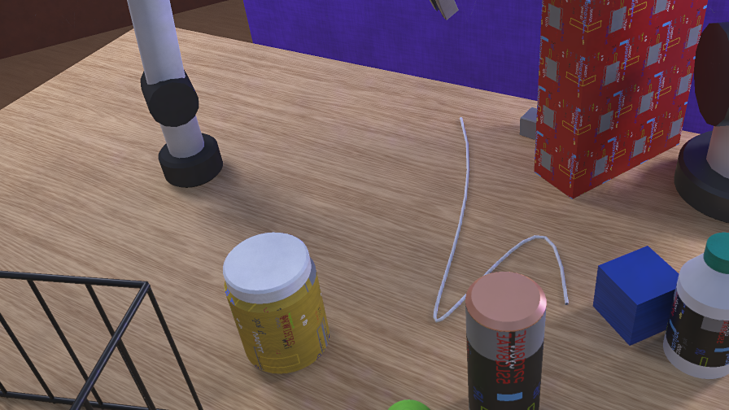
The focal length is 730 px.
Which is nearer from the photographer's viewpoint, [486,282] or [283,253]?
[486,282]

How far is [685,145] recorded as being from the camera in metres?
0.744

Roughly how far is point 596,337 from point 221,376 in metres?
0.321

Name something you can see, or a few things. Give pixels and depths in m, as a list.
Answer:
- jar [276,302]: 0.564 m
- can [504,342]: 0.470 m
- block [635,294]: 0.578 m

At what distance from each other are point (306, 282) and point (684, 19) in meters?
0.438

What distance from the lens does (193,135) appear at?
81.6 cm

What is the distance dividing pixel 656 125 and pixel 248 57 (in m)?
0.588

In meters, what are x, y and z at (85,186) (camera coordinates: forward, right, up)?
(0.865, -0.332, 0.022)

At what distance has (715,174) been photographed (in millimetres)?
701

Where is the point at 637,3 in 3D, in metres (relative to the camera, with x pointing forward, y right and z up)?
(0.643, 0.242, 0.179)

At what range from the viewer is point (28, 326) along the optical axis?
696 mm

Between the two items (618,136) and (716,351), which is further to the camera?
(618,136)

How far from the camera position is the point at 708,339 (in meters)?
0.541

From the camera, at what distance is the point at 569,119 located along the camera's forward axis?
2.292 feet

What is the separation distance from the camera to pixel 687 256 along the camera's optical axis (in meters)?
0.671

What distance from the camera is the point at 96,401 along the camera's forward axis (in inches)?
24.09

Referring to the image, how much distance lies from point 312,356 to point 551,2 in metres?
0.379
